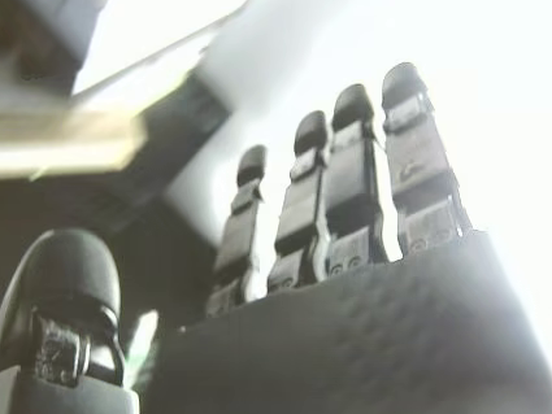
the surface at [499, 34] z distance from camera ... 16 in
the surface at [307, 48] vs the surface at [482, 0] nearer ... The surface at [482, 0]
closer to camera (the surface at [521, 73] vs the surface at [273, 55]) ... The surface at [521, 73]
